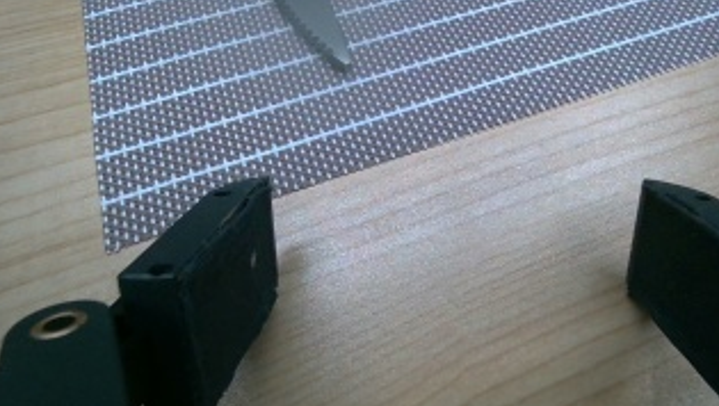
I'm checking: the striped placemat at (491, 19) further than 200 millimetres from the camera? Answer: No
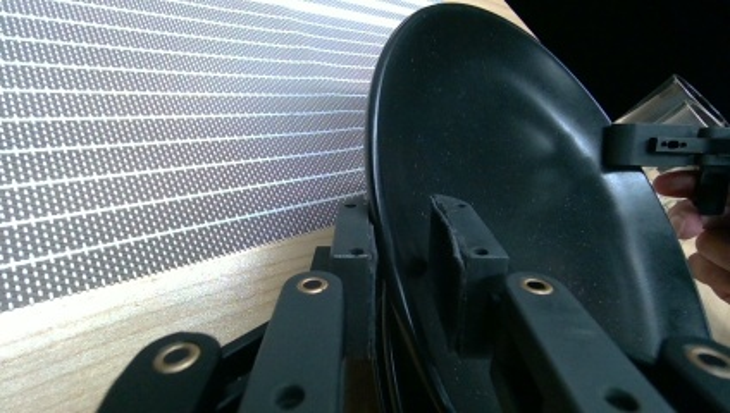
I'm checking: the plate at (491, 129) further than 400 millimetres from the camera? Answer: No
